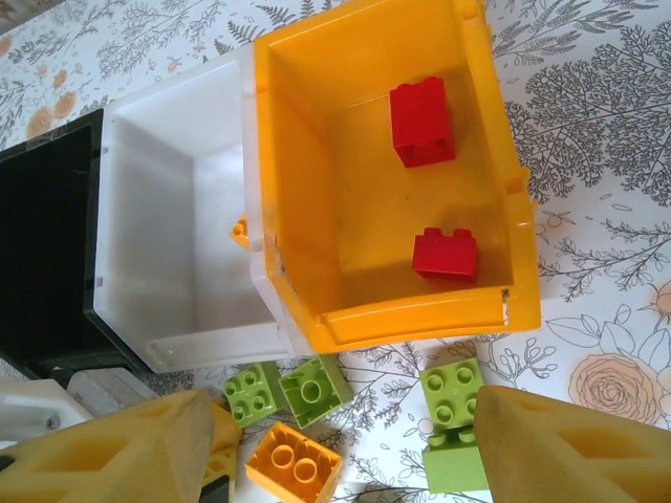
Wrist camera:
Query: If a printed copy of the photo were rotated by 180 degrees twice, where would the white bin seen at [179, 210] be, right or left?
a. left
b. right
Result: a.
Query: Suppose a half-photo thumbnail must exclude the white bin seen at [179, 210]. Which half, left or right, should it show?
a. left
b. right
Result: b.
